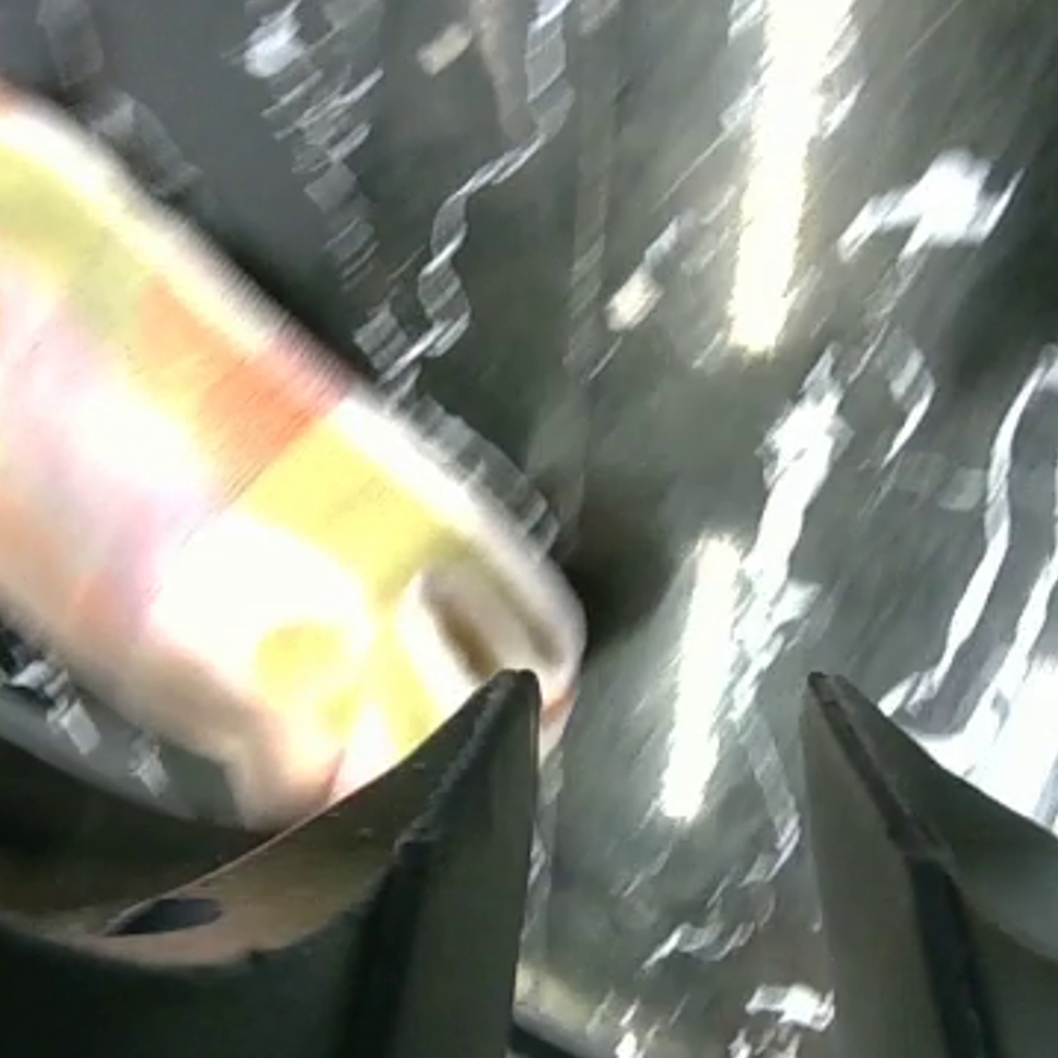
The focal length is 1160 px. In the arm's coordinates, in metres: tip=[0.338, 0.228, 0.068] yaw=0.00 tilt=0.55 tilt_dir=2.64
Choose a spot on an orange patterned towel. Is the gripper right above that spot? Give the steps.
Orange patterned towel: pixel (69, 393)
Where the gripper would land: (842, 474)
Gap right in the image ≈ -0.176 m
Gap up in the image ≈ -0.018 m (as if seen from straight overhead; perspective puts the point's pixel above the landing spot)
Image right, in the arm's axes = (cos(yaw), sin(yaw)) = (cos(0.00), sin(0.00)) = (1.000, 0.000)
Image up, in the arm's axes = (-sin(yaw), cos(yaw)) = (0.000, 1.000)
Move = gap right × image right + gap up × image up = -0.176 × (1.000, 0.000) + (-0.018) × (0.000, 1.000) = (-0.176, -0.018) m
New position = tip + move = (0.338, 0.228) + (-0.176, -0.018) = (0.162, 0.210) m
Distance to move = √((-0.176)² + (-0.018)²) = 0.177 m
Lined up (within 0.02 m)? 0.177 ≥ 0.02, so no
